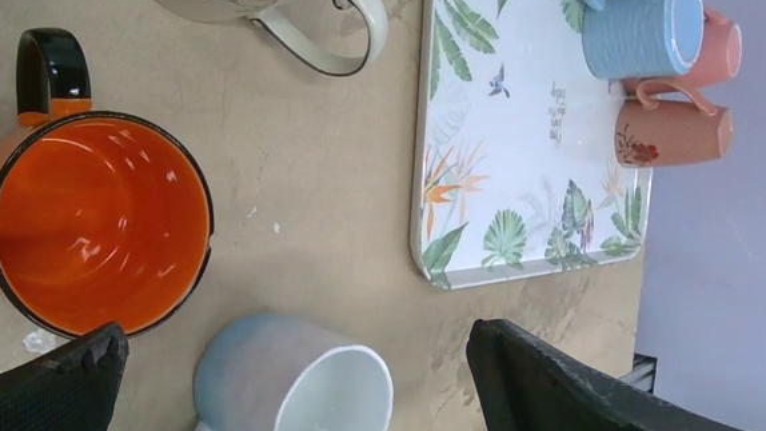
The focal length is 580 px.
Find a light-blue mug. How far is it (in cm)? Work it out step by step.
Pixel: (643, 18)
Endpoints: (581, 23), (703, 20)
Span in the image = √((703 − 581)² + (23 − 20)²) = 122 px
Physical span ≈ 11.5 cm
Depth = focal length × physical span ÷ span in the image = 580 × 11.5 ÷ 122 = 54.7 cm
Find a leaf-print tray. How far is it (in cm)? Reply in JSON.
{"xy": [529, 200], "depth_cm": 56.1}
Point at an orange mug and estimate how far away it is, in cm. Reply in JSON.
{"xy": [84, 204], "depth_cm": 28.7}
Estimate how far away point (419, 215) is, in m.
0.445
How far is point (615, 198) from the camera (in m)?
0.693
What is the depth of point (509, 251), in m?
0.550
